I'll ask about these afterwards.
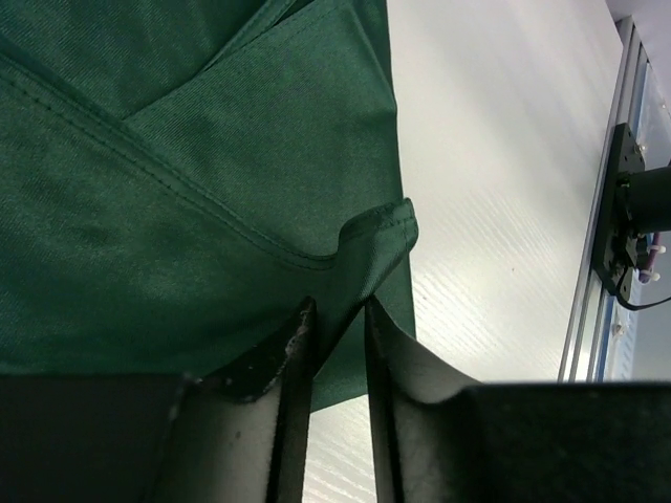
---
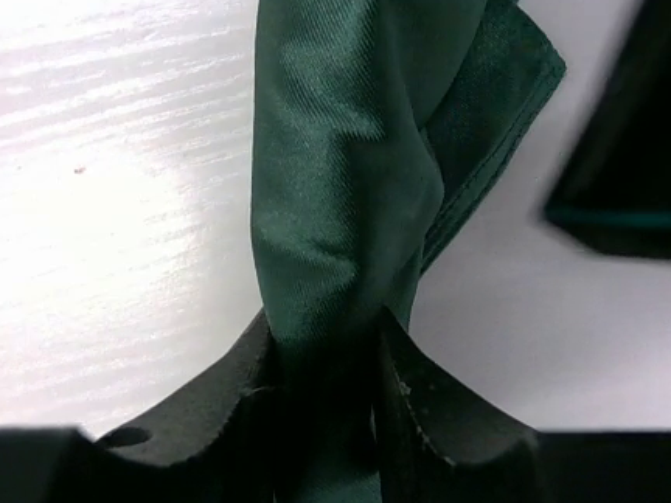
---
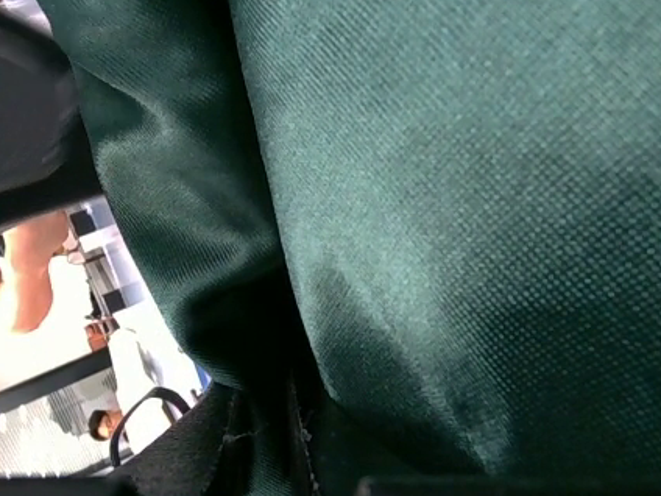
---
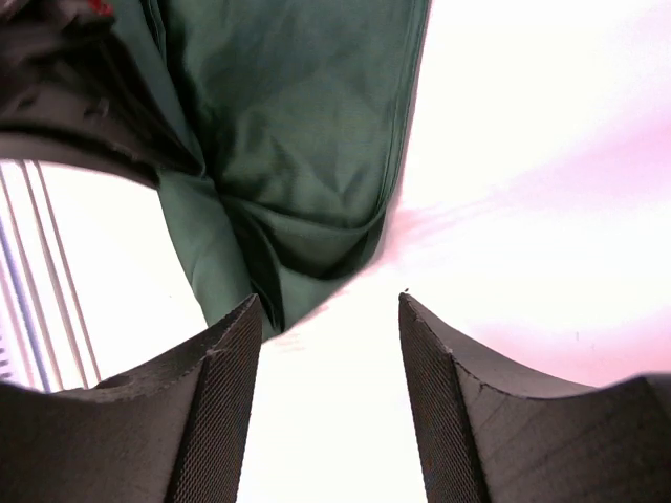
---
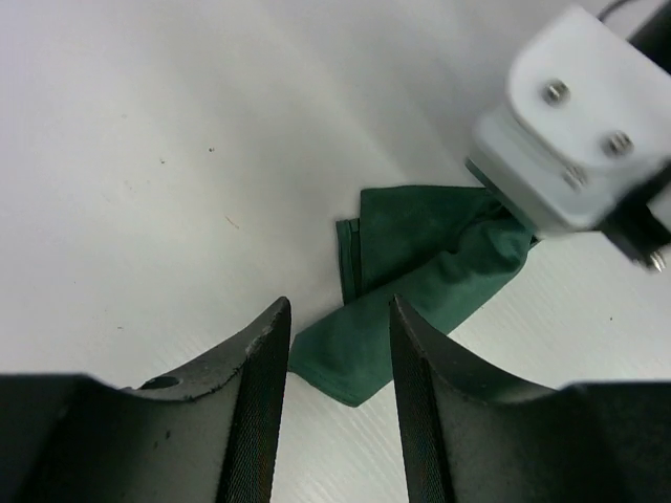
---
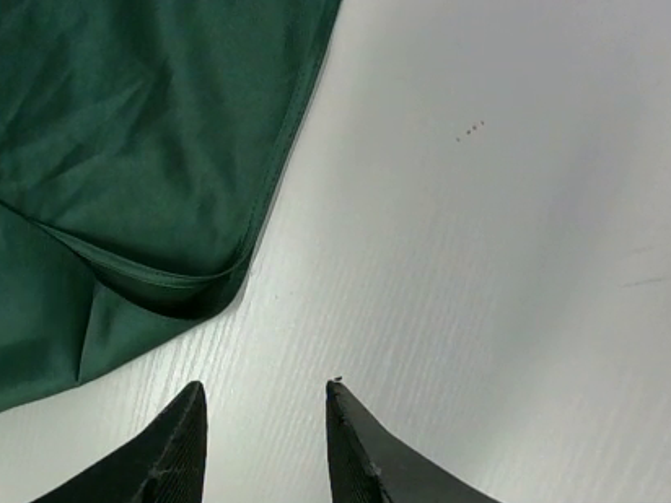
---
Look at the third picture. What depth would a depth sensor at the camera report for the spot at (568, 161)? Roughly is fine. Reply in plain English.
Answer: Around 7cm.
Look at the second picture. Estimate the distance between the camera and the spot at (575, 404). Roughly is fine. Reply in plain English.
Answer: It's 17cm away.
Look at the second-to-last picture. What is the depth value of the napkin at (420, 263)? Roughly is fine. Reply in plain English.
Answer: Roughly 25cm.
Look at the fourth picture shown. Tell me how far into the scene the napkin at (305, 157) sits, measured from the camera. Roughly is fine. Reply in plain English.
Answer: It's roughly 22cm from the lens.
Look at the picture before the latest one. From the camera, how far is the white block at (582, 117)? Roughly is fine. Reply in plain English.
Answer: Looks like 10cm.
